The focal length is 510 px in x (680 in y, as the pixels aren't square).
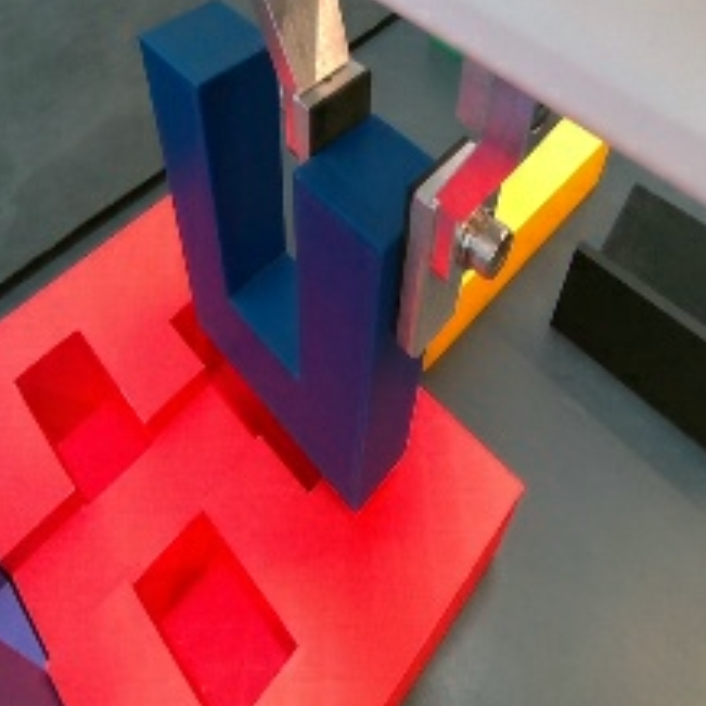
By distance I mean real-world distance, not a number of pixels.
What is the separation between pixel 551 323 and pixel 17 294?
35.2 cm

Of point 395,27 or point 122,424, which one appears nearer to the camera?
point 122,424

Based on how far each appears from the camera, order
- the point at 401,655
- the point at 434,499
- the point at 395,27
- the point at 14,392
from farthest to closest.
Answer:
the point at 395,27 → the point at 14,392 → the point at 434,499 → the point at 401,655

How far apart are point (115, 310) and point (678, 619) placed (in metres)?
0.30

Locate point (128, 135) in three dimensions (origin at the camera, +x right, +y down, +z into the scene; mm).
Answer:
(-166, -121, 377)

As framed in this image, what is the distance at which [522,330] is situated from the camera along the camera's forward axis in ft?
1.05

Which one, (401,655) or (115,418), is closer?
(401,655)

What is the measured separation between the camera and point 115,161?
1.219 ft

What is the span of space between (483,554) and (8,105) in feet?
1.19

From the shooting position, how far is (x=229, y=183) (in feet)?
0.56

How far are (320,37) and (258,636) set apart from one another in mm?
184

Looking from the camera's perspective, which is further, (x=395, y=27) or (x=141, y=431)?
(x=395, y=27)

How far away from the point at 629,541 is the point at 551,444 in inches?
2.05

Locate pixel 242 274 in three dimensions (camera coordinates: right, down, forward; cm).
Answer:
(-4.3, -2.3, 19.7)

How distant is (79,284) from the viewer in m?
0.27

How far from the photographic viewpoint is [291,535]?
0.20 m

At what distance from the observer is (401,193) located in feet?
0.42

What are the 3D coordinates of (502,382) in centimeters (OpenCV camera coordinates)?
(8.8, 1.3, 30.2)

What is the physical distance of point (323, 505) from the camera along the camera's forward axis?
0.678 ft

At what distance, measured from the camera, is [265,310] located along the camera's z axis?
195mm

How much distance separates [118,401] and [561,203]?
0.29 m

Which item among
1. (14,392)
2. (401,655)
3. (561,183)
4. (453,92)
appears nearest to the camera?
(401,655)

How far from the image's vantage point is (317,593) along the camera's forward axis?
19.0cm
